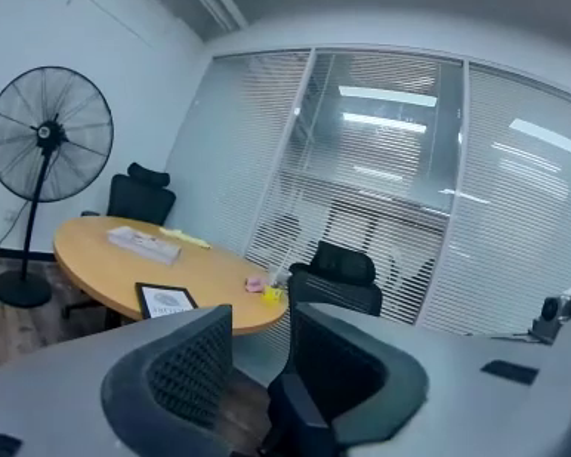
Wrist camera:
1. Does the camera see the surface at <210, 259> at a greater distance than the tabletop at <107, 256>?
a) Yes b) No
a
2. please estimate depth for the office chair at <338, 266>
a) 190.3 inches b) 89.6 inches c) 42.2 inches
c
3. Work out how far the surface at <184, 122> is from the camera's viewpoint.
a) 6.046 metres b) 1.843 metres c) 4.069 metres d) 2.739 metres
b
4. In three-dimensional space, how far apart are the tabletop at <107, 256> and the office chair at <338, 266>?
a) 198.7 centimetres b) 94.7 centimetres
b
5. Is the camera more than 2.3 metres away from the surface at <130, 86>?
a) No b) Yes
a
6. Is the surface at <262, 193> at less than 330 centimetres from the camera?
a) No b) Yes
b
